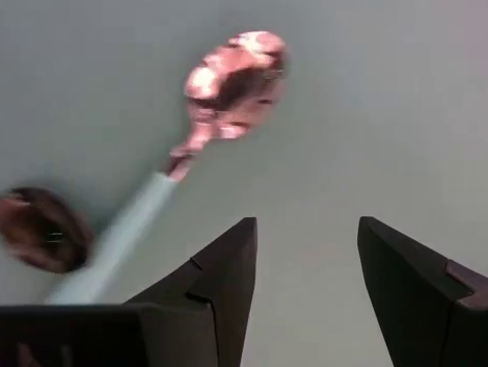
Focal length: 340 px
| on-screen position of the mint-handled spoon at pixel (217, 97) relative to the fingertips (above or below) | above |
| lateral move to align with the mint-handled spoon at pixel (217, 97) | 0.04 meters left |
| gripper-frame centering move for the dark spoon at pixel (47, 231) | 0.13 meters left / 0.03 meters down |
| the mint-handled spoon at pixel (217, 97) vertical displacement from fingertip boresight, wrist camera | 0.04 meters up |
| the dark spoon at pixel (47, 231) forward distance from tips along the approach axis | 0.05 meters |
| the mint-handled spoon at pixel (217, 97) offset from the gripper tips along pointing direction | 0.07 meters |
